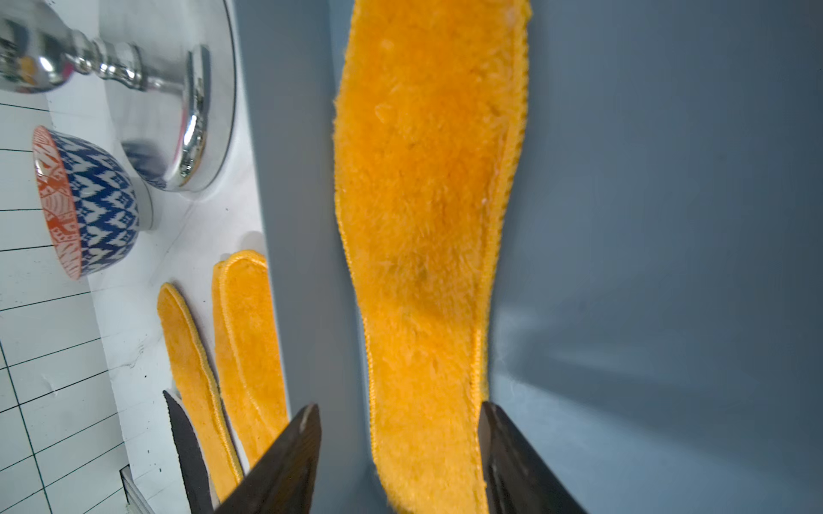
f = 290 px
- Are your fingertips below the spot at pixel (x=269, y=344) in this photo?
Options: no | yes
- yes
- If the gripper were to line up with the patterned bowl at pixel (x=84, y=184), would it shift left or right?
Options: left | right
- left
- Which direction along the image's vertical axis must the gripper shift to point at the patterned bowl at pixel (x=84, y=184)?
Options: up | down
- up
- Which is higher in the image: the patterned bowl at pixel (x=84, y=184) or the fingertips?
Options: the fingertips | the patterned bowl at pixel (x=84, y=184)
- the patterned bowl at pixel (x=84, y=184)
